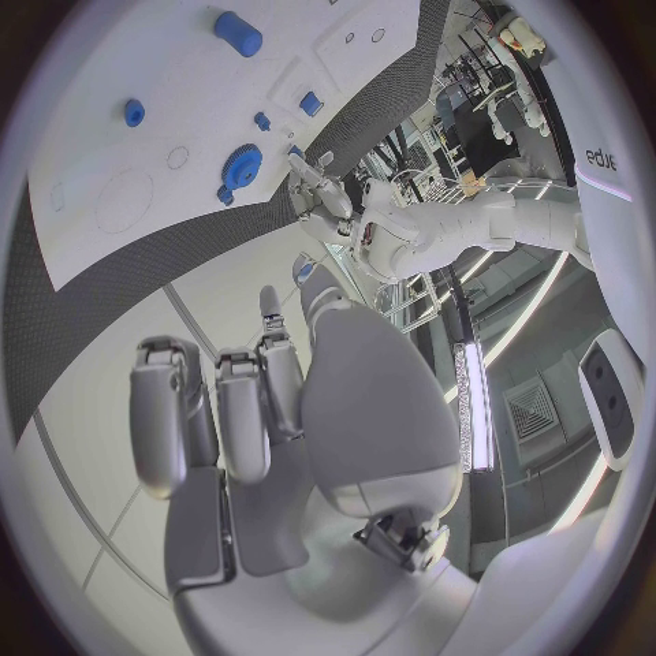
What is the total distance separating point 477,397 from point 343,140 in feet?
2.434

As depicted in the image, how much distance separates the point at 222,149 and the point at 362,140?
455 millimetres

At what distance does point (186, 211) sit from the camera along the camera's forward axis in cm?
19.7

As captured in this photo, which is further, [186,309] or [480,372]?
[186,309]

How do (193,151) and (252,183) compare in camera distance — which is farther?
(252,183)

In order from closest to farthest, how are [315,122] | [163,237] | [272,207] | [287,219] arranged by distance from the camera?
[163,237], [315,122], [272,207], [287,219]

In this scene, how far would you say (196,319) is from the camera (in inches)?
28.22

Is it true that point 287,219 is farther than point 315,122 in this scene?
Yes

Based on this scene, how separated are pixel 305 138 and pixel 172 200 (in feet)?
0.779

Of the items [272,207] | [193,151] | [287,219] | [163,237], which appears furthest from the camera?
[287,219]

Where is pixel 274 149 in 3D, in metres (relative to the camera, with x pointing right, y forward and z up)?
(-0.076, 0.236, 0.227)

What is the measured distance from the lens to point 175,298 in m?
0.649

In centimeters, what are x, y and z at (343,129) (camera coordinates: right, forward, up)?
(4.9, 32.0, 35.5)

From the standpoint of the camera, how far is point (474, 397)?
1.587 feet

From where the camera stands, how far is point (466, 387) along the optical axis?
1.700 ft

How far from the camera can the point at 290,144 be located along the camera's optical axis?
0.252 meters

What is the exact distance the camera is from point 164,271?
0.253 metres

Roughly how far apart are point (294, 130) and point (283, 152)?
0.138ft

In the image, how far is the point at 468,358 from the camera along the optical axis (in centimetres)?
54.4

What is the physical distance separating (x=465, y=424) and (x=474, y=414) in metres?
0.041

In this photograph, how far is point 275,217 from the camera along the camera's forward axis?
0.517m

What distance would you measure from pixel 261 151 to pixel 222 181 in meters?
0.069

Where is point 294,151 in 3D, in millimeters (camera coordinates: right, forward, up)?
(-48, 267, 249)
